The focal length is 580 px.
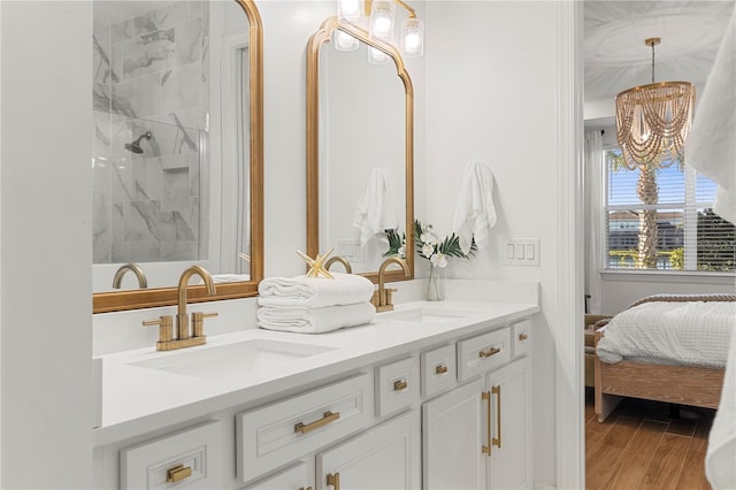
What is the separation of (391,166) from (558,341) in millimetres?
1034

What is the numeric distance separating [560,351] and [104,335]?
1792 mm

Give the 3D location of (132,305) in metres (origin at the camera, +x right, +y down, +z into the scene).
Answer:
(-0.61, 0.16, 1.50)

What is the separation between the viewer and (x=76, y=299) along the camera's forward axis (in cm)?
77

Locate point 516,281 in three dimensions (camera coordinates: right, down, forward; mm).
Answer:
(651, 158, 2535)

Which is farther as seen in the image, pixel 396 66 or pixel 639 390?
pixel 639 390

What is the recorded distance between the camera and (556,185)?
246 centimetres

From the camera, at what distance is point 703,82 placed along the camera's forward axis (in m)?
5.58

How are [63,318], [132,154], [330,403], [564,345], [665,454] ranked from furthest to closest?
[665,454] → [564,345] → [132,154] → [330,403] → [63,318]

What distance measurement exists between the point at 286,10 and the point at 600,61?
3.60 meters

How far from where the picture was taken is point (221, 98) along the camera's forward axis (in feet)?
5.79

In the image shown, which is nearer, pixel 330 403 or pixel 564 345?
pixel 330 403

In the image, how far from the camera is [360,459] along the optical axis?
1.37m

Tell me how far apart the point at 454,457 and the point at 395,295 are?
0.88 m

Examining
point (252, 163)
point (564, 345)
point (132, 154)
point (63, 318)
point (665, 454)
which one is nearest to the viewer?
point (63, 318)

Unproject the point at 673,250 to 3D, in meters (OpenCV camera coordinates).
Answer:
(3.23, 0.05, 6.14)

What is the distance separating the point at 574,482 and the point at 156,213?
6.46 ft

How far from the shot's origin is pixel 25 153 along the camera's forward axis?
72 cm

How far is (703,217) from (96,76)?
6.16 metres

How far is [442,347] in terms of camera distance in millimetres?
1744

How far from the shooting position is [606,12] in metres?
3.77

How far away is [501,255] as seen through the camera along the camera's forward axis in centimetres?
260

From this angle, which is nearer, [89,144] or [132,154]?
[89,144]
